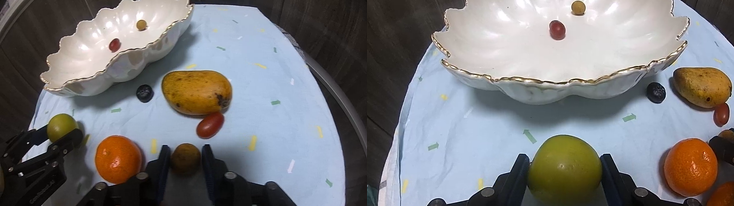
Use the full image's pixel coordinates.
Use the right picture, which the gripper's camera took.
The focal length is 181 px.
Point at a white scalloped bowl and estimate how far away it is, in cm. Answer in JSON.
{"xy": [625, 51], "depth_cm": 19.6}
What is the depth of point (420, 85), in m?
0.185
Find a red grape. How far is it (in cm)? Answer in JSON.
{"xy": [557, 29], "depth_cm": 20.4}
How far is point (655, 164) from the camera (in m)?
0.129
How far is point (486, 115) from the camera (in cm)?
16.2
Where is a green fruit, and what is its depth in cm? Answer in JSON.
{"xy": [565, 174], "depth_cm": 8.9}
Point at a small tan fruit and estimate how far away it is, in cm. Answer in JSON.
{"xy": [578, 7], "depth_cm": 23.6}
